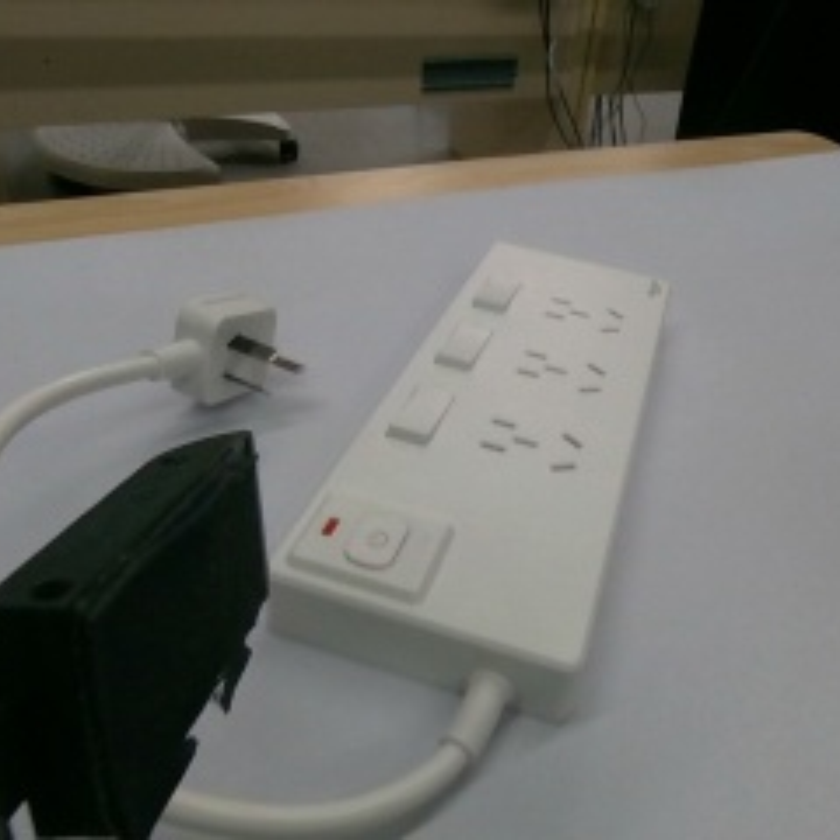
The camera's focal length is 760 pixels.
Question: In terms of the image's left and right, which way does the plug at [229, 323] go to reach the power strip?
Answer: right

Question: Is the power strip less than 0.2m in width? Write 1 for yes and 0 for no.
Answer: 1

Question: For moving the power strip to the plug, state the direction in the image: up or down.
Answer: up

